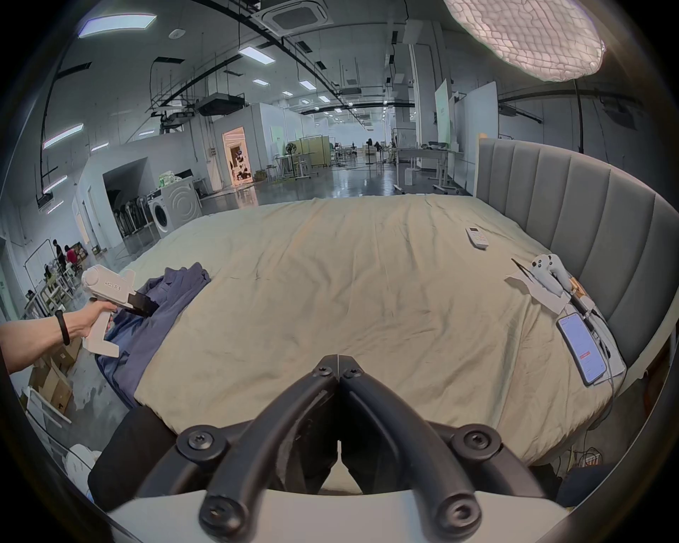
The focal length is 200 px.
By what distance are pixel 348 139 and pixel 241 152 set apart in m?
3.914

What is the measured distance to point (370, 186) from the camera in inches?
145.37

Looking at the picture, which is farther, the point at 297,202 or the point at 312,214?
the point at 297,202

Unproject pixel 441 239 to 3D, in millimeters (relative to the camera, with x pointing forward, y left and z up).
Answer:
(551, -305, 96)

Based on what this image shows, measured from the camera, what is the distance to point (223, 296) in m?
0.427

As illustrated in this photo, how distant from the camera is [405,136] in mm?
5679

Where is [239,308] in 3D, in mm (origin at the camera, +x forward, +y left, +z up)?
(389, 213, -78)

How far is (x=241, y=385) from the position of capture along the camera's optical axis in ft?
0.805

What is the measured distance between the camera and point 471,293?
14.05 inches

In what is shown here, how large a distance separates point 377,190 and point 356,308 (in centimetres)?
342.4

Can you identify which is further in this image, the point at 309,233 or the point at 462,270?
the point at 309,233

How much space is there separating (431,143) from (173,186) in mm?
4036

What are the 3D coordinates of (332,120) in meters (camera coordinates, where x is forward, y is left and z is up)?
(5.820, 0.244, 5.354)

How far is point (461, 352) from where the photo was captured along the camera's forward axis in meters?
0.258

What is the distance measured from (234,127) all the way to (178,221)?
230.62 inches

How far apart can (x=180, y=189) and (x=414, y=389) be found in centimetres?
321.4

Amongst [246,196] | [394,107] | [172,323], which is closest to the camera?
[172,323]

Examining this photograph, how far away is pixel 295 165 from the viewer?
18.461ft

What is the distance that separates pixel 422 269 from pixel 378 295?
137 millimetres

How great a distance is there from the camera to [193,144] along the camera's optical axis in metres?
5.173

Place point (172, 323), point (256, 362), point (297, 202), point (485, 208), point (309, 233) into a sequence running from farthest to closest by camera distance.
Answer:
point (297, 202)
point (485, 208)
point (309, 233)
point (172, 323)
point (256, 362)

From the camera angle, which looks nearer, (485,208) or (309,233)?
(309,233)

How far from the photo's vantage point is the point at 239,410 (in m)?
0.210
